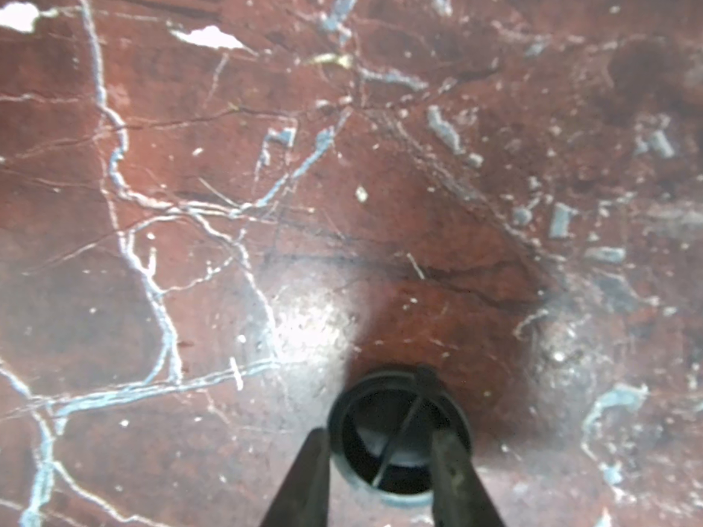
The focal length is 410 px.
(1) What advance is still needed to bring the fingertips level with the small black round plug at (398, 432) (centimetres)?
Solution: 0.7
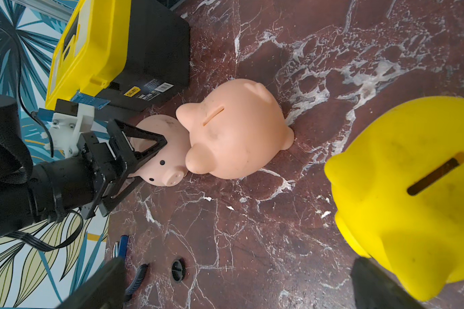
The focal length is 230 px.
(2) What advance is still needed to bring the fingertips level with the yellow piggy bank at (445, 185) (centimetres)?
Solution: 3.1
